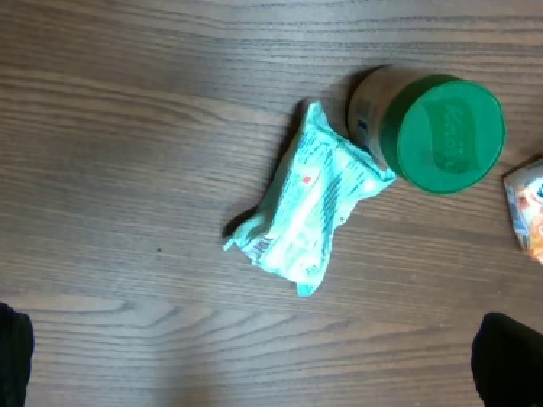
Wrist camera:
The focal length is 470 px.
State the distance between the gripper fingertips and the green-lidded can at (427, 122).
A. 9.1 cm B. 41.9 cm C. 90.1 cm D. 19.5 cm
D

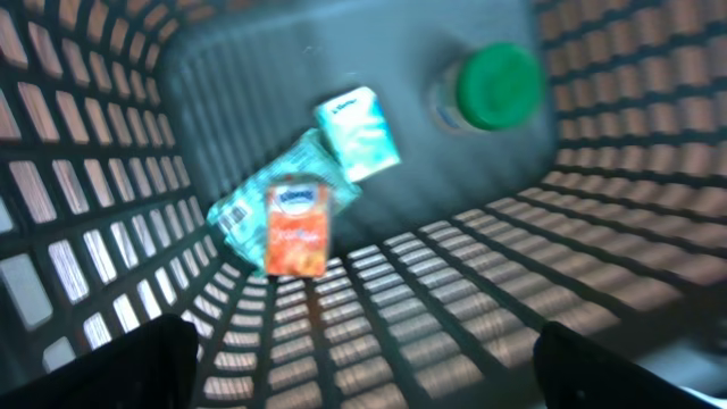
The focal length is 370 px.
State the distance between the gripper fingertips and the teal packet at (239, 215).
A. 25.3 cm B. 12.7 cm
A

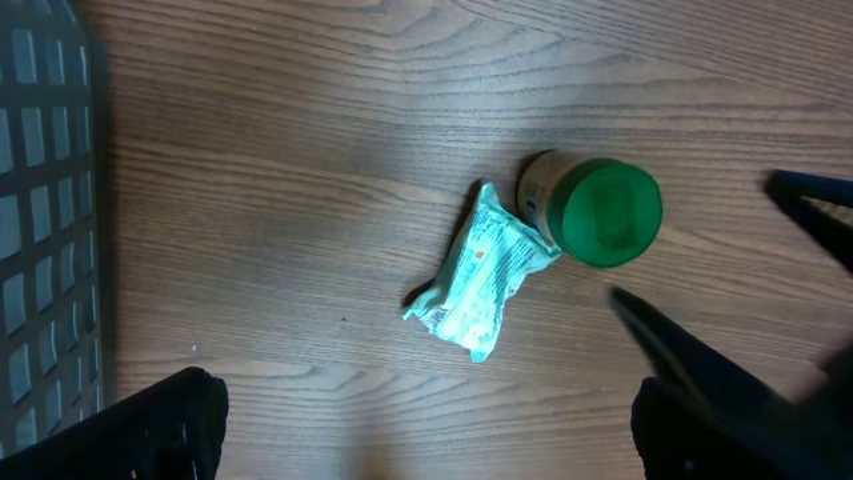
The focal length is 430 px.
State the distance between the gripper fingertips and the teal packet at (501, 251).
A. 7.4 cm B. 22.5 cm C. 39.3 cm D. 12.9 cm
B

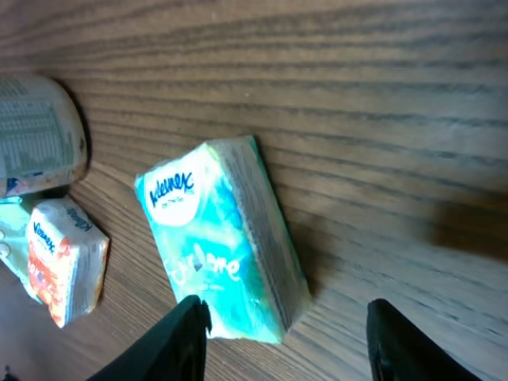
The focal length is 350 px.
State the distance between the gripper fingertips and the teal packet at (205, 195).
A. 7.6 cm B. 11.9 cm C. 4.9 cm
C

